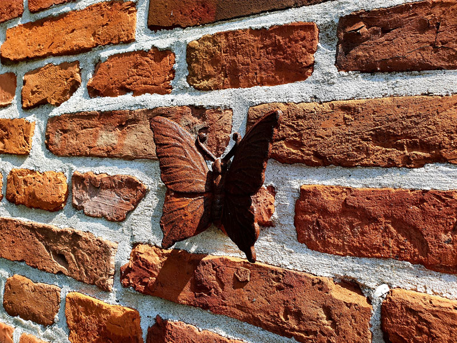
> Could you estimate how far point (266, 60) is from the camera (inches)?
Looking through the camera, point (266, 60) is about 15.5in away.
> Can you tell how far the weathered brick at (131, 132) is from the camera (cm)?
Measured from the camera, the weathered brick at (131, 132) is 44.6cm away.
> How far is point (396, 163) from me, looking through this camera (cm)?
Point (396, 163) sits 34.1cm from the camera.
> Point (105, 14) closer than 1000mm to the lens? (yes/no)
yes
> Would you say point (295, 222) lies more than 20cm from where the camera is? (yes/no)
yes
